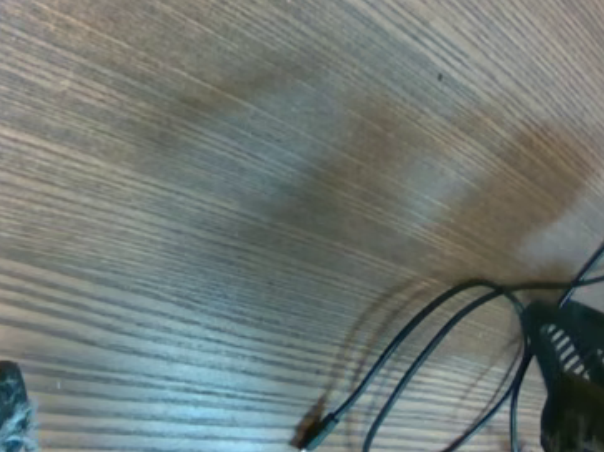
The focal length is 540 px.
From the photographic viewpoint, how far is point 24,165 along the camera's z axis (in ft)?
0.496

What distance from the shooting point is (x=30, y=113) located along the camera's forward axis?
14.6cm

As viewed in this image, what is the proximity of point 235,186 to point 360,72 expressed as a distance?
0.198ft

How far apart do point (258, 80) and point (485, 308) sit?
0.190m

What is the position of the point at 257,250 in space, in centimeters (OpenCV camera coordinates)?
(-1.7, 0.9, 20.5)

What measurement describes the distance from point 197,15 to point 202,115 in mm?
30

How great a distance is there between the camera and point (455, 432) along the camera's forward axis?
0.343 m

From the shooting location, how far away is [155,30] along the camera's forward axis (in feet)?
0.498

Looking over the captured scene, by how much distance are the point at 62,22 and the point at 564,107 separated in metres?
0.220

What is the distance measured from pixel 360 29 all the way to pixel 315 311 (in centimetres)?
11.7

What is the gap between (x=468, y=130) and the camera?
0.230 meters

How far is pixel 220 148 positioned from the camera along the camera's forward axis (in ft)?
0.585

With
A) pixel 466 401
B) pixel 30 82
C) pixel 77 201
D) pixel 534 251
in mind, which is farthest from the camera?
pixel 466 401

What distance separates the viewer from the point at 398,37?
192mm

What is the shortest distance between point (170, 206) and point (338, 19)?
0.084m

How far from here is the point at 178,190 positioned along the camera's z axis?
178mm

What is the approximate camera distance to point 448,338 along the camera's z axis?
0.958 ft

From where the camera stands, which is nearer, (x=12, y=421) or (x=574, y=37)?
(x=12, y=421)

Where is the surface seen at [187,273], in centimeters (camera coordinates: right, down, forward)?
(-4.1, 1.7, 19.4)

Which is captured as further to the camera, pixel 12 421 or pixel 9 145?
pixel 9 145

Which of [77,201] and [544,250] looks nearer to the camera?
[77,201]

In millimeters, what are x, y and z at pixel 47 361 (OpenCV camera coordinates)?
(-87, 46, 183)

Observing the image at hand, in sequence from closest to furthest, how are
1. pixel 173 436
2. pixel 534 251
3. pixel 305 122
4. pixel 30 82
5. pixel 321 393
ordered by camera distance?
1. pixel 30 82
2. pixel 305 122
3. pixel 173 436
4. pixel 321 393
5. pixel 534 251
